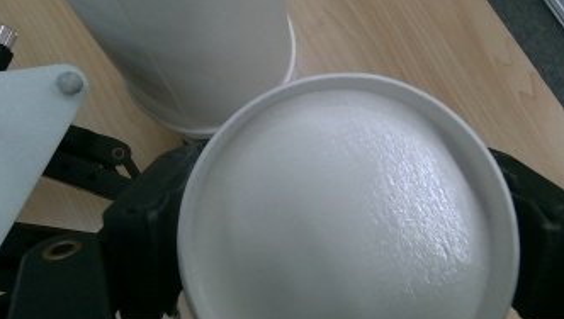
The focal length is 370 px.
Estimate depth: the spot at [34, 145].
8.5 centimetres
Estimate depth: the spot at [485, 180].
7.3 centimetres
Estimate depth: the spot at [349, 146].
7.7 centimetres
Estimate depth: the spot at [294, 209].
7.5 centimetres
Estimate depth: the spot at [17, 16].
34.4 centimetres
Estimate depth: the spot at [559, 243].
6.5 centimetres
